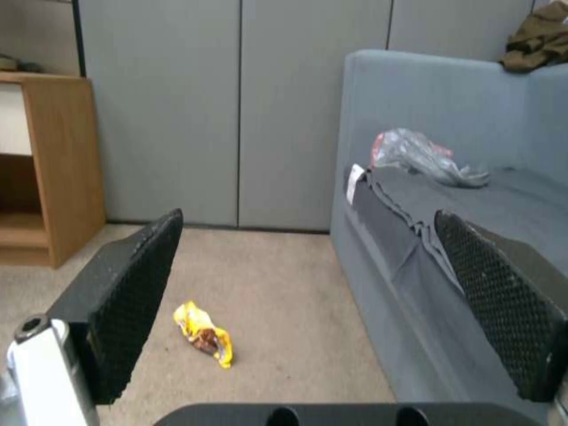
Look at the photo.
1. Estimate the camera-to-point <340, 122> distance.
Around 1126mm.
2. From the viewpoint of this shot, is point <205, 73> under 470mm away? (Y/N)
N
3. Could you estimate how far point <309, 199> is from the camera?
1329mm, roughly.
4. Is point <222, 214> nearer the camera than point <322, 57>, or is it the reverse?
Point <322, 57>, it seems.
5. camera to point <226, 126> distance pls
Its depth is about 1214mm.
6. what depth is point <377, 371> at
About 704mm.
